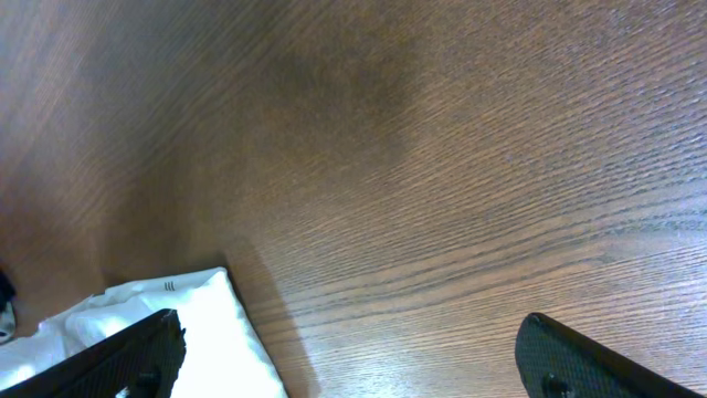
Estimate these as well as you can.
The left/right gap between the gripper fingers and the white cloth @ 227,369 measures 9.9 cm left.
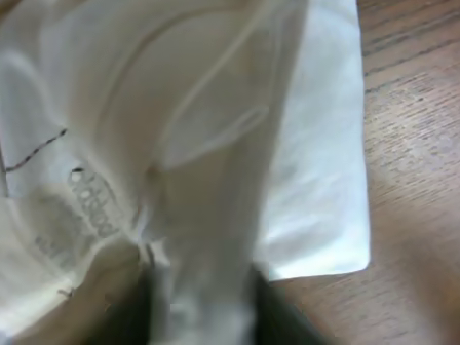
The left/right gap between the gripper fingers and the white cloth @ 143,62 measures 2.6 cm left.
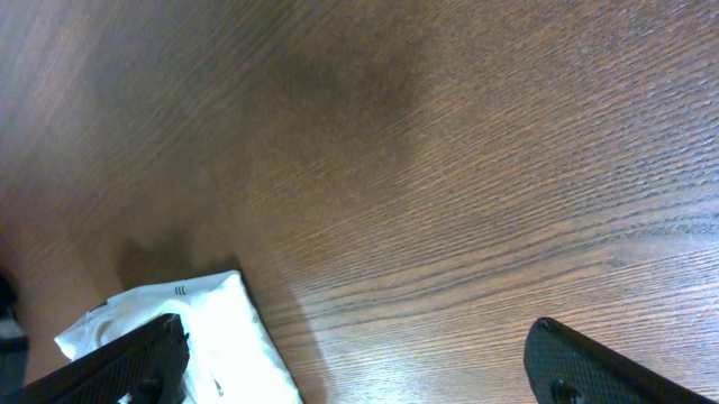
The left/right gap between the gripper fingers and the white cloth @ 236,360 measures 8.7 cm left.
